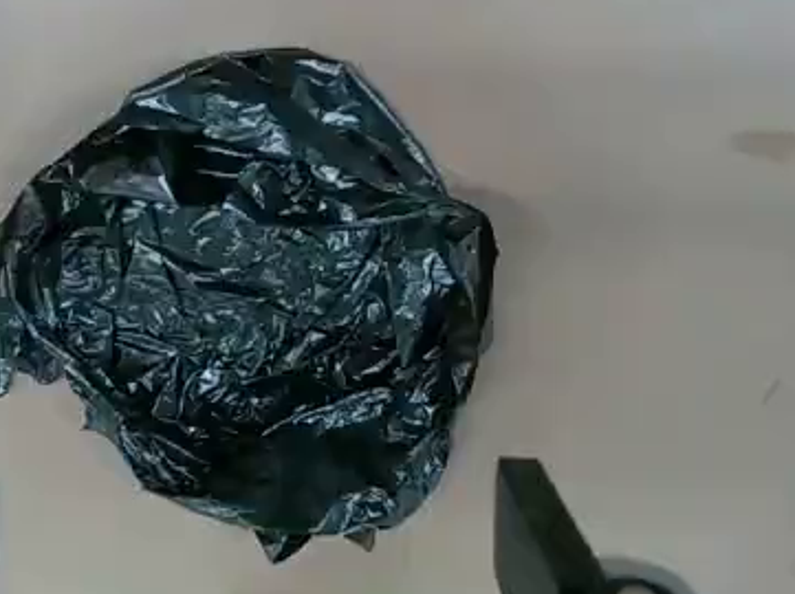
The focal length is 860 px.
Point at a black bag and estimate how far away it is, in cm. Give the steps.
Location: (249, 271)
Edge pixels: (49, 166), (464, 398)
Span in the image = √((464 - 49)² + (398 - 166)²) = 475 px
Physical span ≈ 33.9 cm
Depth = focal length · physical span / span in the image = 860 · 33.9 / 475 = 61.4 cm
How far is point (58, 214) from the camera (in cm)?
60.5
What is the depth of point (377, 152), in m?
0.57
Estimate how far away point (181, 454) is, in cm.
64.9
